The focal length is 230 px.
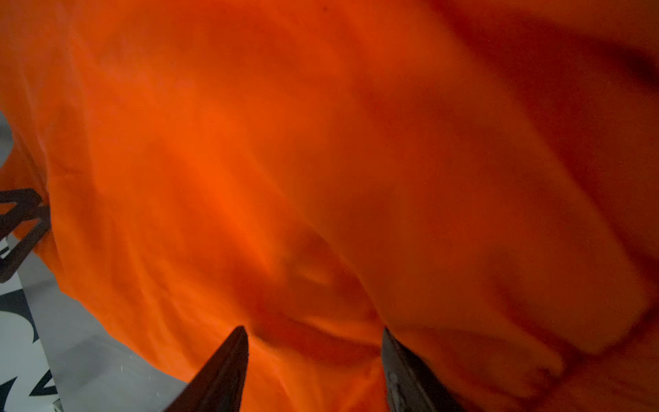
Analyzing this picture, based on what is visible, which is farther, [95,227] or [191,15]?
[95,227]

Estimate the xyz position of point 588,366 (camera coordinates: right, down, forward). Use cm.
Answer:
(8.0, 4.3, 6.7)

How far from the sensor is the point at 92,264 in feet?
0.510

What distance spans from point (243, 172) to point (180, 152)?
3.5cm

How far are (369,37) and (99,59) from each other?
12.9 centimetres

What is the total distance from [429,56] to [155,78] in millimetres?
98

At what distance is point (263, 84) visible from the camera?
7.3 cm

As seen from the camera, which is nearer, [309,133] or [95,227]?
[309,133]

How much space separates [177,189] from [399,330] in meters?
0.108

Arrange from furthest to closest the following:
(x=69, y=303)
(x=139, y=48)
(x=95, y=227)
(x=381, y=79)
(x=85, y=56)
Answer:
(x=69, y=303), (x=95, y=227), (x=85, y=56), (x=139, y=48), (x=381, y=79)

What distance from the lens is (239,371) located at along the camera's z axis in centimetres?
8.2

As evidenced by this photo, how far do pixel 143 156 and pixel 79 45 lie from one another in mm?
65

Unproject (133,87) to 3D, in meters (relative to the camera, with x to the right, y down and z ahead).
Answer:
(-0.079, -0.050, 0.101)

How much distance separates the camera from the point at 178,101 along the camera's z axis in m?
0.089

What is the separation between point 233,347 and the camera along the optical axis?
0.079m

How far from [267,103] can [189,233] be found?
67mm

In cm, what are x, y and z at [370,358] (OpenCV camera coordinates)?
(2.4, 6.1, 10.0)

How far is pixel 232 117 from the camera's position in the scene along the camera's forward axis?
3.11 inches

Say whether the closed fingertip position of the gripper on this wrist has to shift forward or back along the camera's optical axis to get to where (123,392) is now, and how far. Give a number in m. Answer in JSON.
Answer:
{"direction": "forward", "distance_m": 0.186}

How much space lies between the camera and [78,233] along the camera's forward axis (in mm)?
157

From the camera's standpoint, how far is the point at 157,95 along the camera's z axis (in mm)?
94

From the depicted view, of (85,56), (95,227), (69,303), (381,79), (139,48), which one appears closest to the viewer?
(381,79)

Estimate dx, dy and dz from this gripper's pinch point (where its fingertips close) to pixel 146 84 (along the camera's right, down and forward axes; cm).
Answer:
(-6.8, -9.9, 0.1)

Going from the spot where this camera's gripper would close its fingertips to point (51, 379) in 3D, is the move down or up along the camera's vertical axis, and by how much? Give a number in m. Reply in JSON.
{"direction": "down", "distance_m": 0.316}

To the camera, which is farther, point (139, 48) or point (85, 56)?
point (85, 56)

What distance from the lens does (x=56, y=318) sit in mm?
379

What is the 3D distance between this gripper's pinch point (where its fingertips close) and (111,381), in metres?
0.366
